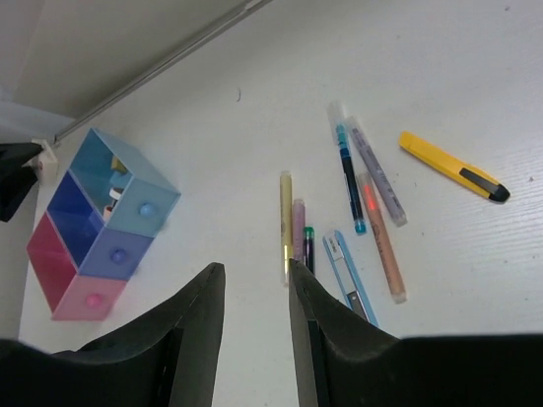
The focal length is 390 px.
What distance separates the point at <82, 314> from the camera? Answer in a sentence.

It's 51.3 centimetres away.

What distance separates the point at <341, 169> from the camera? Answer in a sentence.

It's 38.5 centimetres away.

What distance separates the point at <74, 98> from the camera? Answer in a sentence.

It's 79.0 centimetres away.

